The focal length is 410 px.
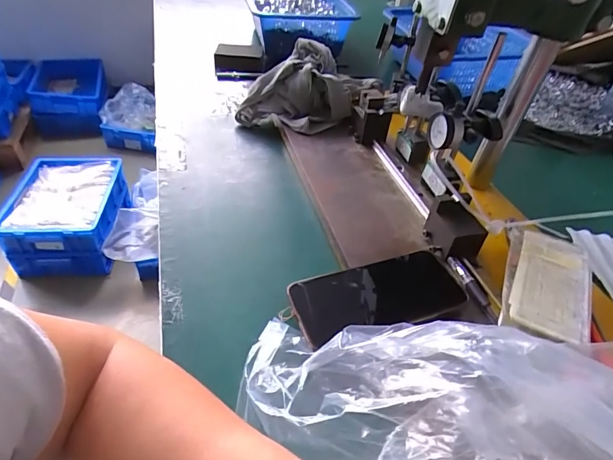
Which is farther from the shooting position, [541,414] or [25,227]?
[25,227]

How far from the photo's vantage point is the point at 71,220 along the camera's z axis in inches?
52.12

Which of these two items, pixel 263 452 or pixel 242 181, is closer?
pixel 263 452

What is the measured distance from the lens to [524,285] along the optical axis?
386 millimetres

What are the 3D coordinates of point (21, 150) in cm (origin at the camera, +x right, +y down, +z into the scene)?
(-140.6, -39.3, 197.7)

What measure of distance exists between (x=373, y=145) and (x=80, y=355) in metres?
0.448

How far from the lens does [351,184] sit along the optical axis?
529mm

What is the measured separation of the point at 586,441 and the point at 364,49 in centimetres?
72.2

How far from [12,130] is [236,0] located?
1.405 metres

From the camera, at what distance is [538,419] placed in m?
0.307

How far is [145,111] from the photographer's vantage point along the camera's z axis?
201.9cm

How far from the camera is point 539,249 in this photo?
420 mm

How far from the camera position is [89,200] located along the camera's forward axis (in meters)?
1.405

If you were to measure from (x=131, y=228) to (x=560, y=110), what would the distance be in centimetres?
121.5

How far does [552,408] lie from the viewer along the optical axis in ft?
1.006

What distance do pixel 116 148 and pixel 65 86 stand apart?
844 mm

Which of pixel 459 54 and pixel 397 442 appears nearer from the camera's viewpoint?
pixel 397 442

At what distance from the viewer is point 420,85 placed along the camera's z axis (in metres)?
0.433

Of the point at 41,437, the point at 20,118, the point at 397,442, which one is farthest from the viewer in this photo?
the point at 20,118

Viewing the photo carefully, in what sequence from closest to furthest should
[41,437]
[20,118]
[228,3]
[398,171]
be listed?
[41,437]
[398,171]
[228,3]
[20,118]

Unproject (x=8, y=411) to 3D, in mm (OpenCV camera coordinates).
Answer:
(-155, 94, 208)

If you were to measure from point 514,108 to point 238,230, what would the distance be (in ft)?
1.146

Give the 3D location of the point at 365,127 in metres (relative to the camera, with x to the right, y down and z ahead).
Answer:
(0.083, -0.148, 0.591)
